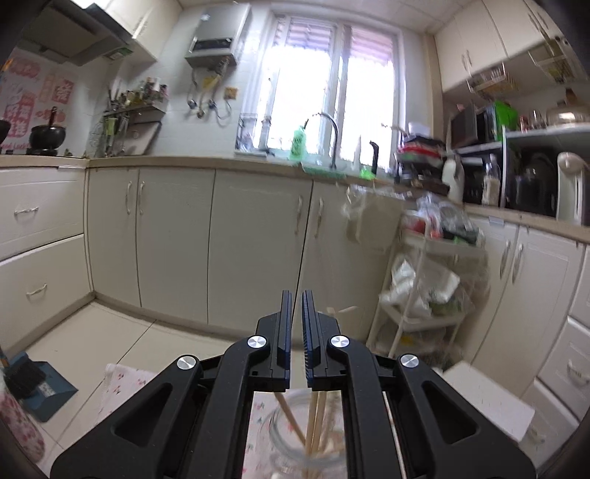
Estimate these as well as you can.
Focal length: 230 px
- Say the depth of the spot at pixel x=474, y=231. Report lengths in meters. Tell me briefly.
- Estimated at 0.65 m.
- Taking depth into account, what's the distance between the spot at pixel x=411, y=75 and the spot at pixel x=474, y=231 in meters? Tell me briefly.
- Best guess: 1.35 m.
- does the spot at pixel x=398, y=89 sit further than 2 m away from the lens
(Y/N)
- N
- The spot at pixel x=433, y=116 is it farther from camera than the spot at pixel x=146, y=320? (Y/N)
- Y
